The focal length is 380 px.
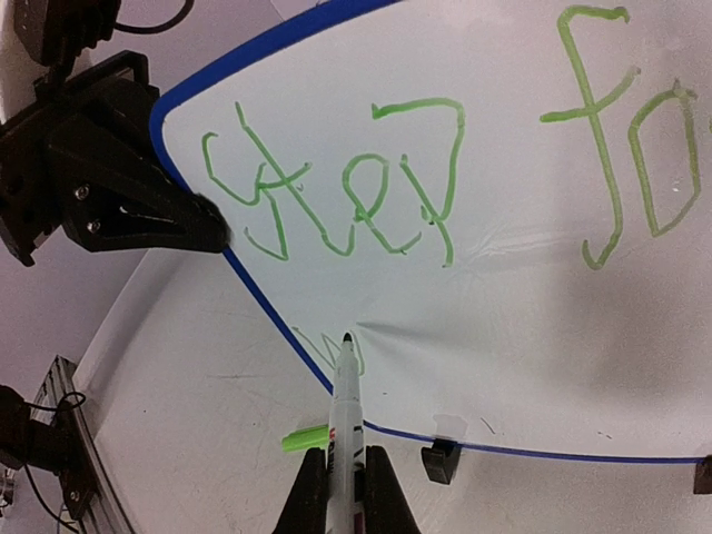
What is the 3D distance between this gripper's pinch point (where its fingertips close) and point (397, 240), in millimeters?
63

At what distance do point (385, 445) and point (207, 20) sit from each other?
69.8 centimetres

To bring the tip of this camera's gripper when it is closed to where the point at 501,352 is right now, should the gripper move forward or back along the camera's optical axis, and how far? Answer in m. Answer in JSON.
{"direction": "forward", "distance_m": 0.032}

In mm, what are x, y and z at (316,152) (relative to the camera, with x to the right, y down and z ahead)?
(-8, -31, 99)

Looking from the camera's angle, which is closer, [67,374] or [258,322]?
[258,322]

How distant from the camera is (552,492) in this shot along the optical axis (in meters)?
0.17

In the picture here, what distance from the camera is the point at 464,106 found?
75 millimetres

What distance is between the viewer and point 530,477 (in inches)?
7.12

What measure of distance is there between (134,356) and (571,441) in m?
0.48

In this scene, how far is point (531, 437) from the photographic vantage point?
0.527 feet

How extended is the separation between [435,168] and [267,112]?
4.6 centimetres

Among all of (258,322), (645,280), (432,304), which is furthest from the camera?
(258,322)

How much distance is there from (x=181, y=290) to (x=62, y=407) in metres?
0.28

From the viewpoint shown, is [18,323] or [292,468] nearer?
[292,468]

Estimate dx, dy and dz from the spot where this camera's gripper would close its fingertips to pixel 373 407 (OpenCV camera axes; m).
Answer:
(0.012, 0.025, 0.108)

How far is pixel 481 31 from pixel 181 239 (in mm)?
128

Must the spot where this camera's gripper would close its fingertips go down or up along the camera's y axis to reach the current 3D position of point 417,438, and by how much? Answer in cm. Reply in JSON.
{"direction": "down", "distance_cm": 4.9}

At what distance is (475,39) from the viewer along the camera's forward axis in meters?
0.06

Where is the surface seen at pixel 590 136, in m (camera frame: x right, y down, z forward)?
(0.051, -0.028, 0.066)

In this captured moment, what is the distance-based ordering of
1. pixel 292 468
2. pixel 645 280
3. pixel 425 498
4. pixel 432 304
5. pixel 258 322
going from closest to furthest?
pixel 645 280 → pixel 432 304 → pixel 425 498 → pixel 292 468 → pixel 258 322

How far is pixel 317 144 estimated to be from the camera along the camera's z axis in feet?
0.32

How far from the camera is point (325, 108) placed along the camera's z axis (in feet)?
0.29

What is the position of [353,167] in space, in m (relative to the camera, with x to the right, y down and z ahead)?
(0.001, -0.026, 0.098)

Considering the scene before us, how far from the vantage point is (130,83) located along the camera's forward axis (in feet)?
0.43

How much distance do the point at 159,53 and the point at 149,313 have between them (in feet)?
1.38

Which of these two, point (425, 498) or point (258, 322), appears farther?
point (258, 322)

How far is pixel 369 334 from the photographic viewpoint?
0.15 m
